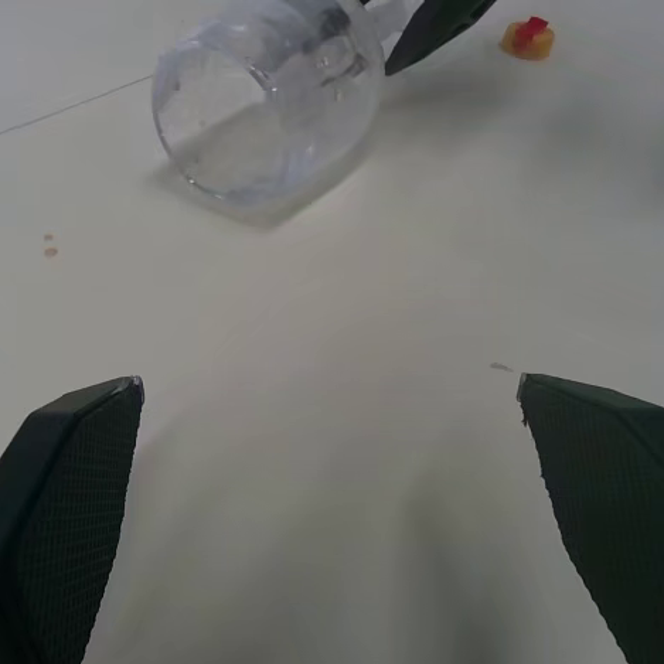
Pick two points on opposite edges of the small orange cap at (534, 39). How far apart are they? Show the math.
Actual span: about 2.7 cm
Opposite edges: (506, 31), (552, 44)
Apparent span = sqrt((552 - 506)^2 + (44 - 31)^2) = 48 px
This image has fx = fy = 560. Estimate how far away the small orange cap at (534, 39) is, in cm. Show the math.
Depth = focal length * actual span / apparent span = 560 * 2.7 / 48 = 31.5 cm
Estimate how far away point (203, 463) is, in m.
0.138
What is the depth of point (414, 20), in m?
0.232
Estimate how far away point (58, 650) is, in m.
0.066
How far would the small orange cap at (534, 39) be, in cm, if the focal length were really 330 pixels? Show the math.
Depth = focal length * actual span / apparent span = 330 * 2.7 / 48 = 18.6 cm
